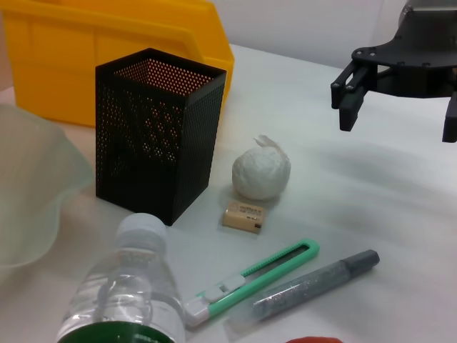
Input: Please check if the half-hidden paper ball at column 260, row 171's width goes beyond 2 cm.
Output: yep
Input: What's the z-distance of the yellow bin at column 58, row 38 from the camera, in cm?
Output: The yellow bin at column 58, row 38 sits about 40.7 cm away.
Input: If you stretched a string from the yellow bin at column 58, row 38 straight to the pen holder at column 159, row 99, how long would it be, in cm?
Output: Close to 17.5 cm.
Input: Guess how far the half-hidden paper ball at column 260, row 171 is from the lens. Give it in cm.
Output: Estimated at 36.5 cm.
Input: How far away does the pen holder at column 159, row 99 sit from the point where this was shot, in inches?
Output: Roughly 11.6 in.
